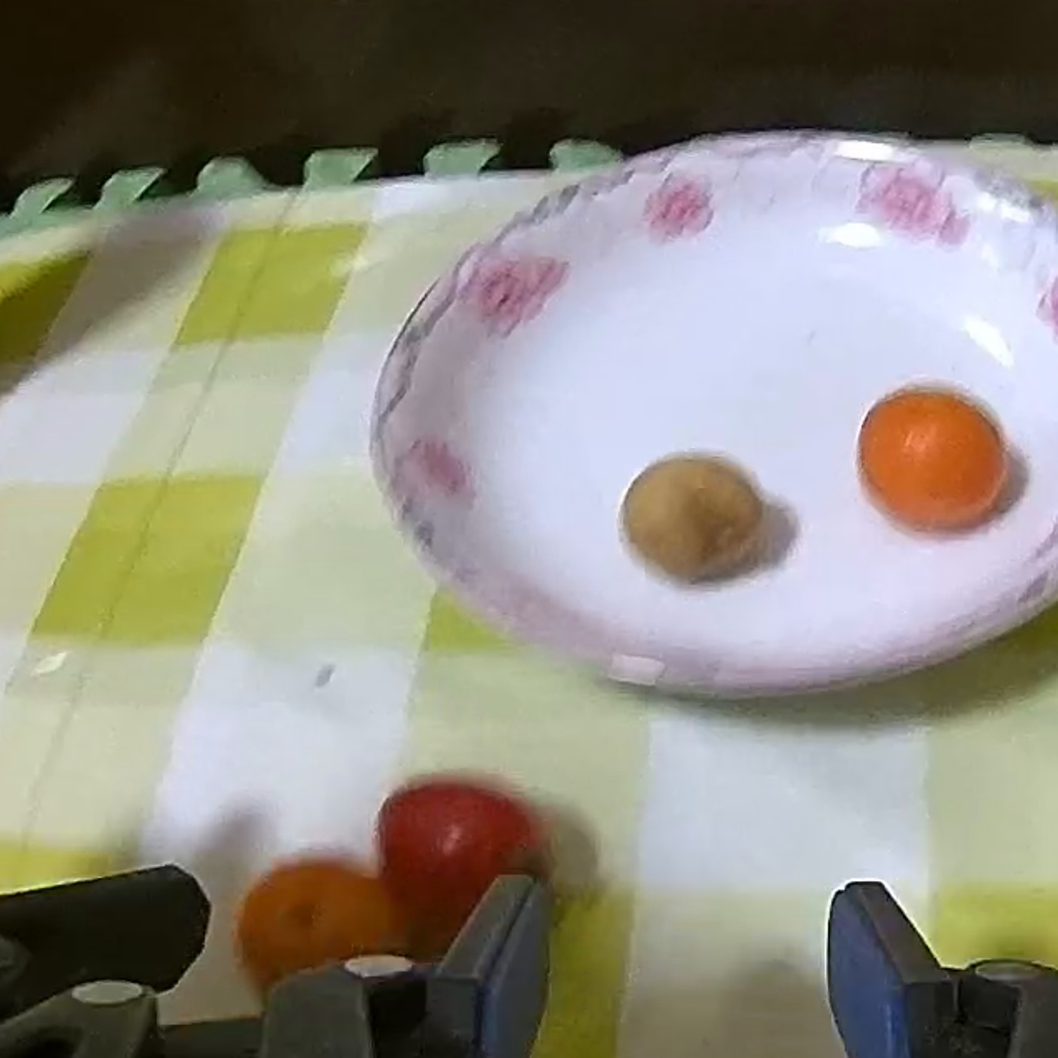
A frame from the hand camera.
[request] Not the length, the width: how wide is the small brown fruit? No need to be exact. Reply in plain English.
[reply] Best guess: 0.03 m.
[request] Tell me the distance between the red tomato at (444, 837) and the white flowered plate at (740, 295). No need to be exact. Reply in plain English.
[reply] ~0.17 m
[request] For this image, determine the depth of the red tomato at (444, 837). No need to be exact. Reply in plain English.
[reply] It's roughly 0.22 m from the lens.
